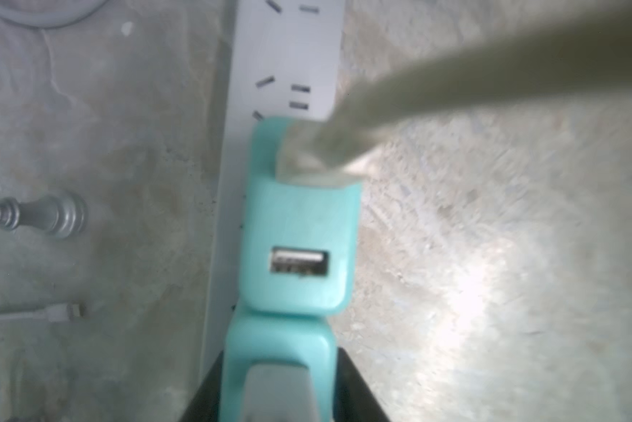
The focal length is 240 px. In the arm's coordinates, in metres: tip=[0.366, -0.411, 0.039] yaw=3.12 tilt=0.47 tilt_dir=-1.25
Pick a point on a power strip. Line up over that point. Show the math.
Power strip: at (287, 39)
Going straight down, the gripper lands at: (293, 319)
Offset right in the image ≈ 0.003 m
Offset up in the image ≈ 0.114 m
Image right, in the arm's axes = (cos(yaw), sin(yaw)) = (cos(3.12), sin(3.12)) = (-1.000, 0.022)
Image up, in the arm's axes = (-sin(yaw), cos(yaw)) = (-0.022, -1.000)
Move = offset right * image right + offset up * image up = 0.003 * (-1.000, 0.022) + 0.114 * (-0.022, -1.000) = (-0.006, -0.114) m
Goal = tip + move = (0.366, -0.411) + (-0.006, -0.114) = (0.360, -0.525) m
Distance to move = sqrt((-0.006)^2 + (-0.114)^2) = 0.114 m
Lined up already (within 0.02 m)? 0.114 >= 0.02, so no
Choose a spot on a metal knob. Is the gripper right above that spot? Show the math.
Metal knob: at (57, 214)
Going straight down, the gripper lands at: (293, 319)
Offset right in the image ≈ -0.136 m
Offset up in the image ≈ 0.054 m
Image right, in the arm's axes = (cos(yaw), sin(yaw)) = (cos(3.12), sin(3.12)) = (-1.000, 0.022)
Image up, in the arm's axes = (-sin(yaw), cos(yaw)) = (-0.022, -1.000)
Move = offset right * image right + offset up * image up = -0.136 * (-1.000, 0.022) + 0.054 * (-0.022, -1.000) = (0.135, -0.057) m
Goal = tip + move = (0.366, -0.411) + (0.135, -0.057) = (0.501, -0.468) m
Distance to move = sqrt(0.135^2 + (-0.057)^2) = 0.147 m
Lined up (within 0.02 m)? 0.147 >= 0.02, so no
